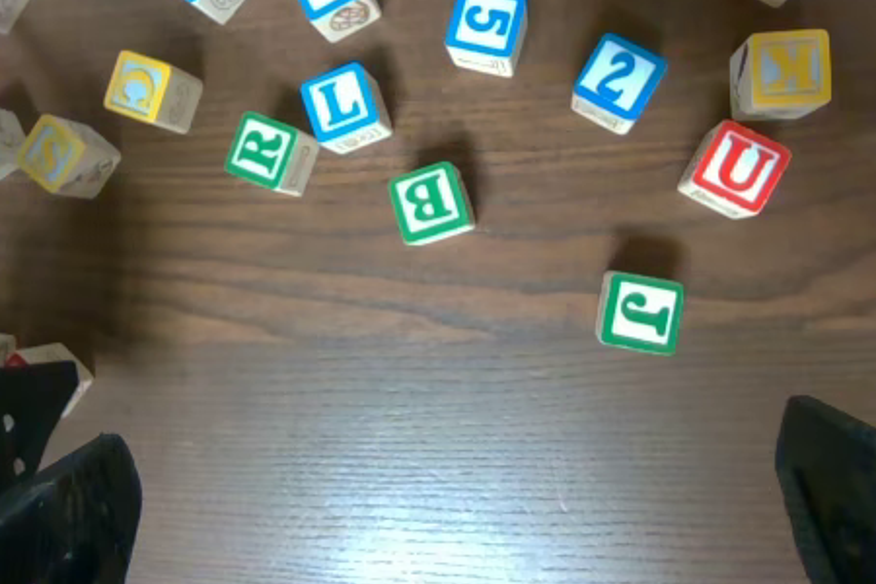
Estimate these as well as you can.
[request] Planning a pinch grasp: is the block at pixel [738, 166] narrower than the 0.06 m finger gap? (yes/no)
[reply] yes
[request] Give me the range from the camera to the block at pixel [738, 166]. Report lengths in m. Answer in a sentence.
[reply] The z-distance from the camera to the block at pixel [738, 166] is 0.256 m.
